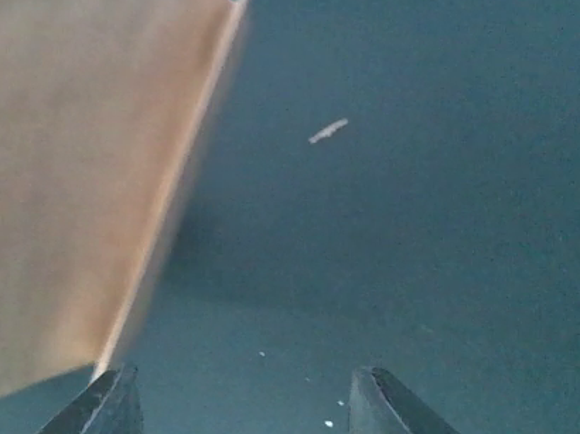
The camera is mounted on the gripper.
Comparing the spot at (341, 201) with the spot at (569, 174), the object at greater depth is the spot at (341, 201).
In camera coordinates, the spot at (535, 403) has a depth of 37.2 cm.
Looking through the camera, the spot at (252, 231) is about 52.1 cm away.
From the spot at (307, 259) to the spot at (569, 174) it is 20.8 cm.
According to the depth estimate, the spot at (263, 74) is 60.0 cm from the camera.
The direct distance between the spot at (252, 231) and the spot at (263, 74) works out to 18.7 cm.
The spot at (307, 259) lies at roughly 48.4 cm from the camera.
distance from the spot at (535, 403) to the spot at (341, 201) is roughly 21.1 cm
